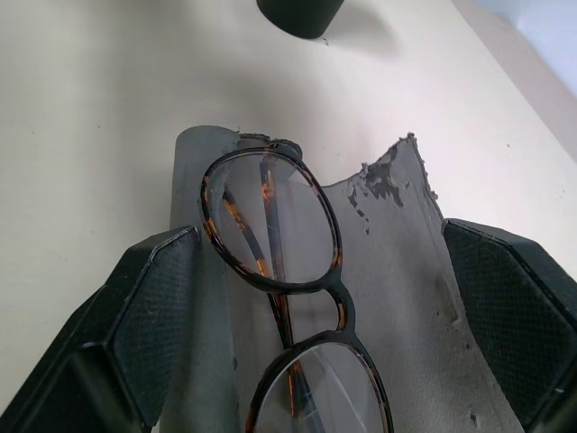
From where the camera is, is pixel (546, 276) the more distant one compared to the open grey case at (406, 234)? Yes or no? no
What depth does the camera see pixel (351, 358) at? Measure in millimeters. I'd say 100 mm.
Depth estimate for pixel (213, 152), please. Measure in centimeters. 11.8 cm.
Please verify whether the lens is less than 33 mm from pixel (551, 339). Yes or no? no
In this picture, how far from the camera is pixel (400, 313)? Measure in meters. Estimated at 0.113 m.
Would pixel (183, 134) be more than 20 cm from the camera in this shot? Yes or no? no
